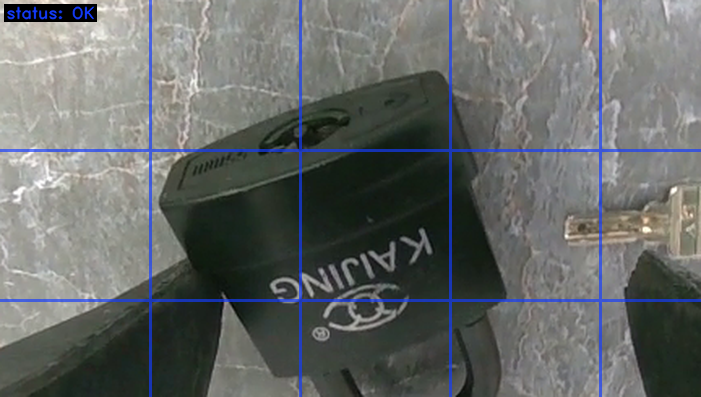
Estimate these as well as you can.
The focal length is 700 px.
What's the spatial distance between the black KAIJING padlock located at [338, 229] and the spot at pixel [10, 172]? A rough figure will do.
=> 72 mm.
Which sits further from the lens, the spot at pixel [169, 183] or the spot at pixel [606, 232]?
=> The spot at pixel [606, 232].
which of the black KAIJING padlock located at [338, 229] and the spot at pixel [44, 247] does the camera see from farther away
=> The spot at pixel [44, 247].
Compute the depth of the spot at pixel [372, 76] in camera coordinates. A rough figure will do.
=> 145 mm.
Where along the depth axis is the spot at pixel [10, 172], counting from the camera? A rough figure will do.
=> 151 mm.
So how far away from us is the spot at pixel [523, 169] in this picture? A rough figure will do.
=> 155 mm.
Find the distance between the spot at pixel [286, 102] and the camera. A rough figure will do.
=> 147 mm.
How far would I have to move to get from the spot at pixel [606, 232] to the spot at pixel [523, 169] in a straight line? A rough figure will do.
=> 26 mm.
